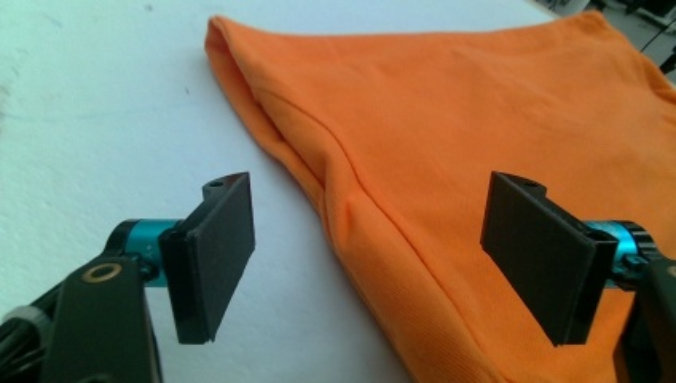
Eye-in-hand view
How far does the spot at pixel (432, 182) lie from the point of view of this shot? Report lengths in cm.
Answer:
19.4 centimetres
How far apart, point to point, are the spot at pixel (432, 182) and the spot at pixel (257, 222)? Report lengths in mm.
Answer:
100 millimetres
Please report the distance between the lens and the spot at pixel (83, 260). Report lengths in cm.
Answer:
12.4 centimetres
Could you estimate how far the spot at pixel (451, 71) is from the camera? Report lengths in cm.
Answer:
28.5 centimetres
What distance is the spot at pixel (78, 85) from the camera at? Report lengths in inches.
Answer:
7.1 inches
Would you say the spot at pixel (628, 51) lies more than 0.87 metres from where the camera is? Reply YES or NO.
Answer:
NO
